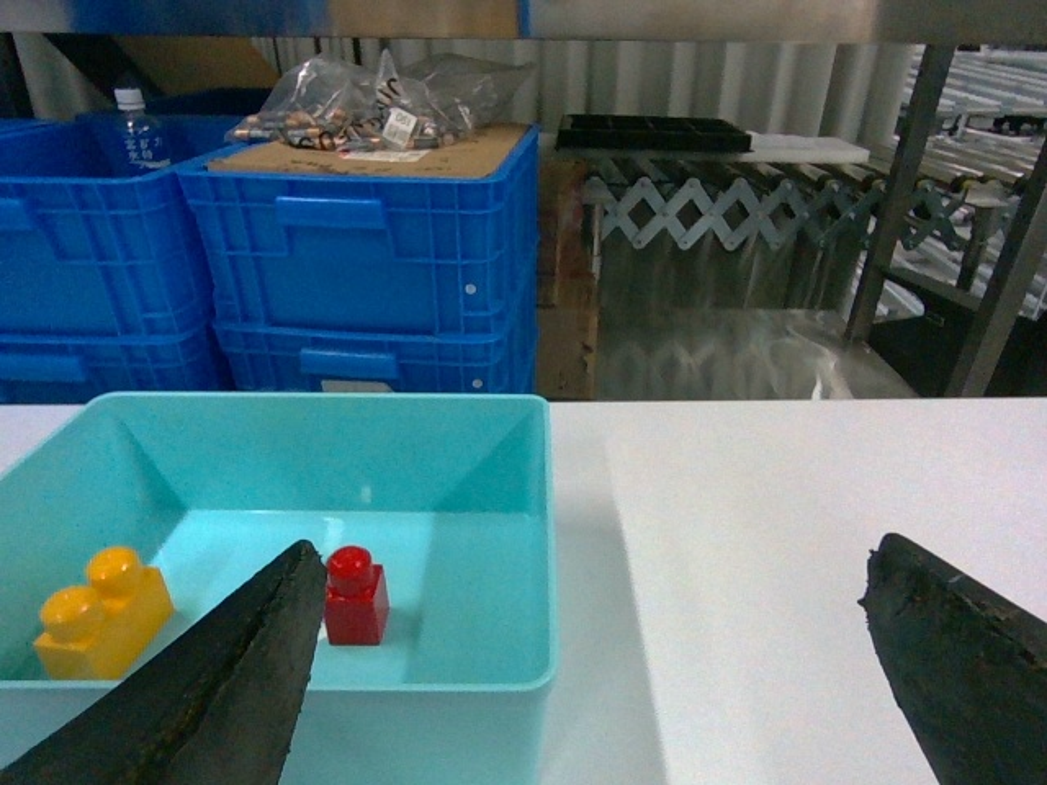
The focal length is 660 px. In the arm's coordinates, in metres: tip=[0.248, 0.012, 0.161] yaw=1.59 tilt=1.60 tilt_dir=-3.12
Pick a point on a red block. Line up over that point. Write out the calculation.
Red block: at (357, 597)
Going straight down, the gripper lands: below the picture
Gap right in the picture ≈ -0.108 m
Gap up in the picture ≈ 0.195 m
Picture right, in the arm's axes = (cos(yaw), sin(yaw)) = (cos(1.59), sin(1.59)) = (-0.019, 1.000)
Picture up, in the arm's axes = (-sin(yaw), cos(yaw)) = (-1.000, -0.019)
Move = gap right * picture right + gap up * picture up = -0.108 * (-0.019, 1.000) + 0.195 * (-1.000, -0.019) = (-0.193, -0.112) m
Goal = tip + move = (0.248, 0.012) + (-0.193, -0.112) = (0.055, -0.100) m
Length of the move = sqrt((-0.193)^2 + (-0.112)^2) = 0.223 m
Lined up before the move (within 0.02 m)? 0.223 >= 0.02, so no
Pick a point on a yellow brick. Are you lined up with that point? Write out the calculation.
Yellow brick: at (97, 614)
Going straight down, the gripper lands: below the picture
Gap right in the picture ≈ -0.237 m
Gap up in the picture ≈ 0.168 m
Picture right, in the arm's axes = (cos(yaw), sin(yaw)) = (cos(1.59), sin(1.59)) = (-0.019, 1.000)
Picture up, in the arm's axes = (-sin(yaw), cos(yaw)) = (-1.000, -0.019)
Move = gap right * picture right + gap up * picture up = -0.237 * (-0.019, 1.000) + 0.168 * (-1.000, -0.019) = (-0.163, -0.240) m
Goal = tip + move = (0.248, 0.012) + (-0.163, -0.240) = (0.085, -0.228) m
Length of the move = sqrt((-0.163)^2 + (-0.240)^2) = 0.290 m
Lined up (within 0.02 m)? 0.290 >= 0.02, so no
